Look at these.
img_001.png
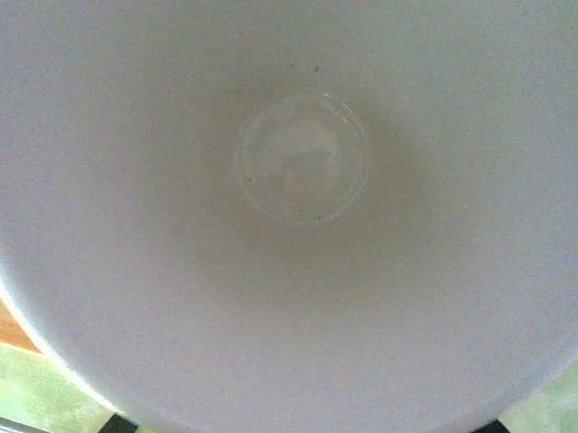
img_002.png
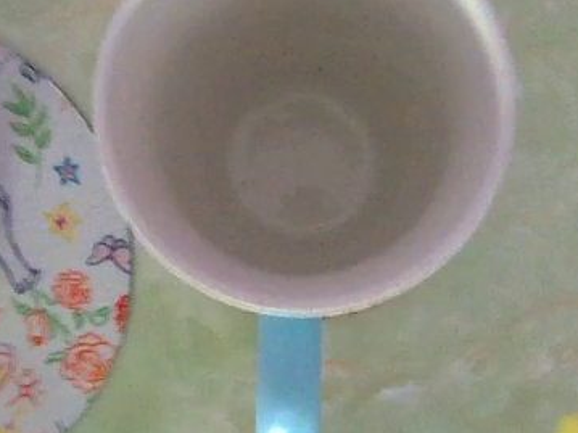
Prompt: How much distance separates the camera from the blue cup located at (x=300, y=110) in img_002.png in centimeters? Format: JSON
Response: {"value_cm": 23.2}

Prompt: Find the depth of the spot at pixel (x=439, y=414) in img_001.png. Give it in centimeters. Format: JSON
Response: {"value_cm": 5.6}

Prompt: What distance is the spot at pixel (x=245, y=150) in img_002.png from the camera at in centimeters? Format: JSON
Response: {"value_cm": 23.1}

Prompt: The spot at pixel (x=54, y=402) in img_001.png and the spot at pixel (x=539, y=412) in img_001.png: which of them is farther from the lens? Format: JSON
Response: {"value": "spot at pixel (x=54, y=402) in img_001.png"}

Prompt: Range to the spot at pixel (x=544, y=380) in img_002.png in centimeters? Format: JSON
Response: {"value_cm": 22.7}

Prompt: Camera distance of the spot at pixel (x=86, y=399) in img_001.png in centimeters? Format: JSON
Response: {"value_cm": 23.4}

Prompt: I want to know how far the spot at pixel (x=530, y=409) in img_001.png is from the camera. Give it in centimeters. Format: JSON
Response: {"value_cm": 20.5}

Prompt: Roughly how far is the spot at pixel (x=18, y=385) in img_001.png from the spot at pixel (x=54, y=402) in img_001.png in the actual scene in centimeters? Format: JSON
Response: {"value_cm": 2.8}

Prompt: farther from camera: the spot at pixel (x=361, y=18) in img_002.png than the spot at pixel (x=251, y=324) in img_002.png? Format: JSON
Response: {"value": false}

